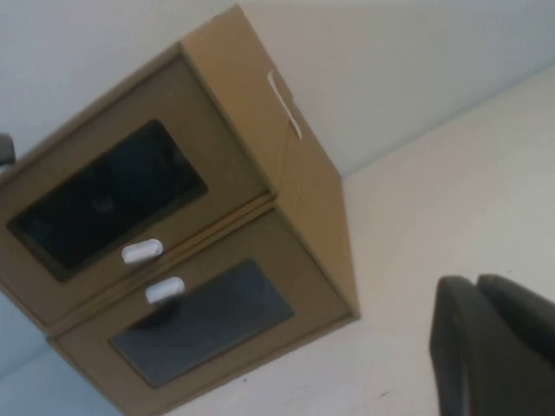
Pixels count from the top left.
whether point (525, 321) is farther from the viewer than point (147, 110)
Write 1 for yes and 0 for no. 0
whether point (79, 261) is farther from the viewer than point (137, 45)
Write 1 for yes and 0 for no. 0
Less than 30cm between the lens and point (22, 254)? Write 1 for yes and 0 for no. 0
